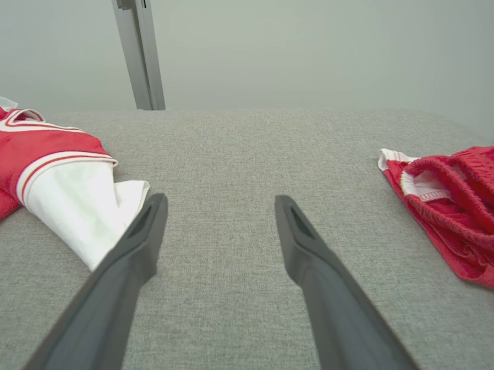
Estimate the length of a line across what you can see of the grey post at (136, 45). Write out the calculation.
True size ≈ 7.5 cm
Edge pixels: (123, 48), (155, 43)
Size in the image = √((155 − 123)² + (48 − 43)²) = 32 px
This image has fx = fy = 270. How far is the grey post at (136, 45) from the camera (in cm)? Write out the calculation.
Distance = focal length × true size / size in the image = 270 × 7.5 / 32 = 63.3 cm
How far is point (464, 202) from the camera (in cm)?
19.0
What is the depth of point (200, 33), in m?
0.590
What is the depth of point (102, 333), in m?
0.060
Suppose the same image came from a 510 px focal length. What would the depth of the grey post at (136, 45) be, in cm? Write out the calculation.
Distance = focal length × true size / size in the image = 510 × 7.5 / 32 = 119.5 cm
